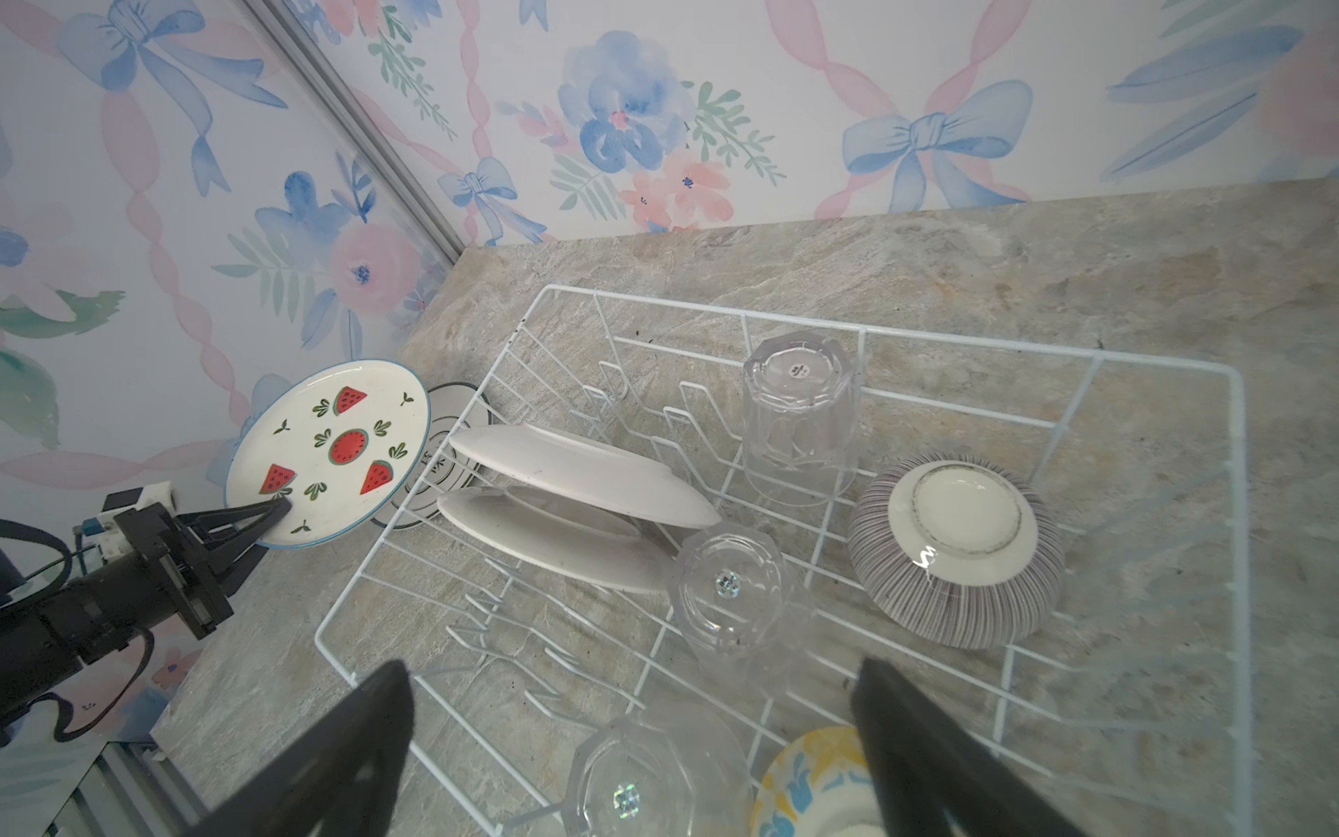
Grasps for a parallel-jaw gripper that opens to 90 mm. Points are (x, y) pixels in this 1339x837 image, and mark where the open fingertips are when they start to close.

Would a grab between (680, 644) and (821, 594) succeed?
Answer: Yes

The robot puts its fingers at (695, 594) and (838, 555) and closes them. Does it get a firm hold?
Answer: No

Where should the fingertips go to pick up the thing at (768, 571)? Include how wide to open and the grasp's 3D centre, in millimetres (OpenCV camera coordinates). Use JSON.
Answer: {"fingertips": [[672, 638], [829, 606]], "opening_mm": 90, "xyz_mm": [65, 108, 266]}

